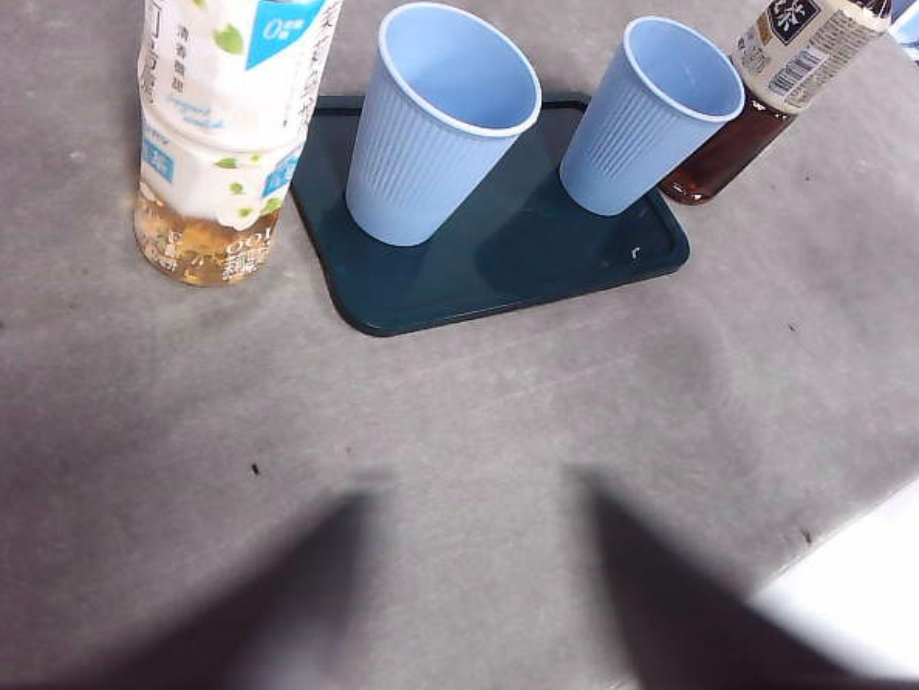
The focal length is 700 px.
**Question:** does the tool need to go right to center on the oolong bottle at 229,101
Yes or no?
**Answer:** no

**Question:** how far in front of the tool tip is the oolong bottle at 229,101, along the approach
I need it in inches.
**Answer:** 5.9

